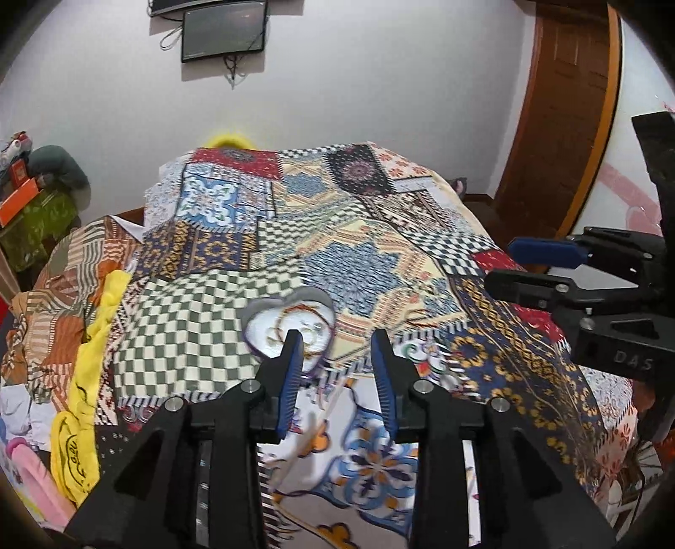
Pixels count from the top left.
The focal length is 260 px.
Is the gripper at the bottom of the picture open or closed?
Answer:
It is open.
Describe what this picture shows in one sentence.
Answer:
A black gripper with two fingers reaches over a bed with a patchwork-patterned cover, on which sits a heart-shaped container holding a ring-shaped item, with part of another gripper on the right and a door and pale wall behind.
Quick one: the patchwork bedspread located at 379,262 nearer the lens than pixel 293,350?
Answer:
No
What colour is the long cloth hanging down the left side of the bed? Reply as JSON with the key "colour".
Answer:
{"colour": "yellow"}
